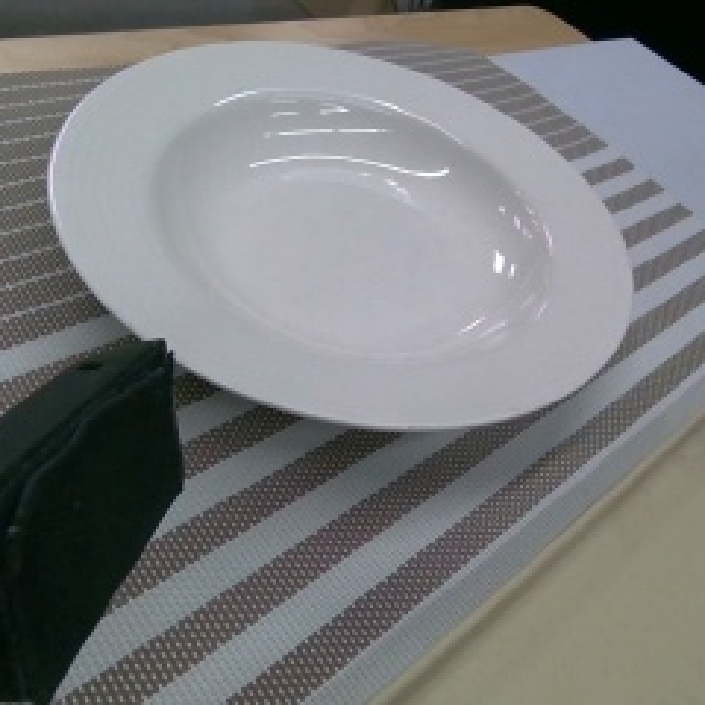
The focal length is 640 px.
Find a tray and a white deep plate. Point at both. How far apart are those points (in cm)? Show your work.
Tray: at (700, 597), depth ≈ 20.3 cm
White deep plate: at (324, 227), depth ≈ 26.4 cm
Difference in the image plane ≈ 18.4 cm
Depth difference = 26.4 − 20.3 = 6.1 cm
Distance = √(difference in the image plane² + depth difference²) = √(18.4² + 6.1²) = 19.4 cm
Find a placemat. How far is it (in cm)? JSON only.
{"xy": [342, 536], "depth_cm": 18.6}
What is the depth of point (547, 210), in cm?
27.7
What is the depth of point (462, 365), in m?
0.21
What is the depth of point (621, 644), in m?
0.18
